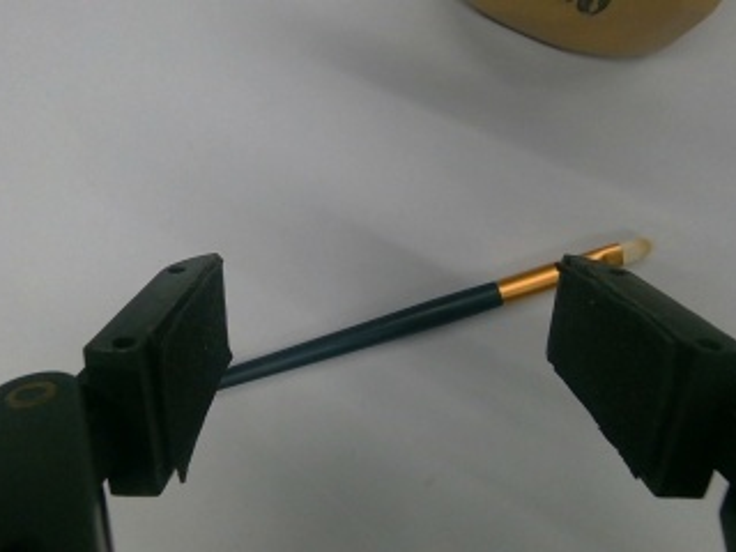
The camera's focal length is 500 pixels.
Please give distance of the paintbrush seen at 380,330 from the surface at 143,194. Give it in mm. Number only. 90
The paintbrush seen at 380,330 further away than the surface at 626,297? yes
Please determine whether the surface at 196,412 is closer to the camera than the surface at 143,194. yes
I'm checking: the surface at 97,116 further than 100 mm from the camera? yes
